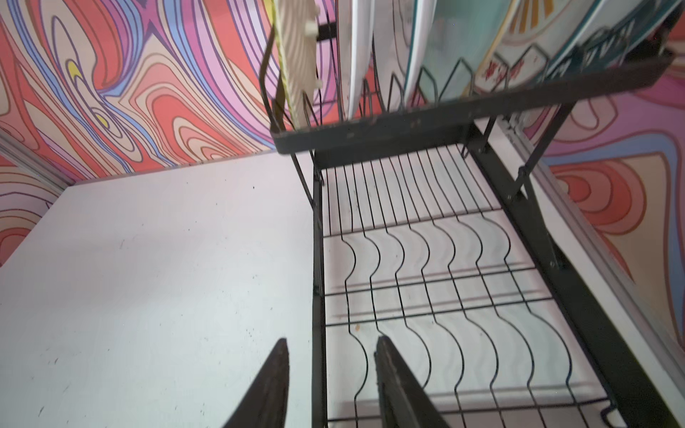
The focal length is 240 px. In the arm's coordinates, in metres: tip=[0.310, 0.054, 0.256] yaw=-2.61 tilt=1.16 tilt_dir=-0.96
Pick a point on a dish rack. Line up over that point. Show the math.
Dish rack: at (446, 274)
Going straight down, the gripper lands at: (369, 401)
Error right in the picture ≈ 0.113 m
Error up in the picture ≈ 0.126 m
Picture right, in the arm's axes = (cos(yaw), sin(yaw)) = (cos(-2.61), sin(-2.61)) = (-0.862, -0.507)
Picture up, in the arm's axes = (-sin(yaw), cos(yaw)) = (0.507, -0.862)
Move = error right × picture right + error up × picture up = 0.113 × (-0.862, -0.507) + 0.126 × (0.507, -0.862) = (-0.034, -0.166) m
Goal = tip + move = (0.310, 0.054) + (-0.034, -0.166) = (0.276, -0.112) m
Distance to move = √((-0.034)² + (-0.166)²) = 0.169 m
Already lined up (within 0.02 m)? 0.169 ≥ 0.02, so no
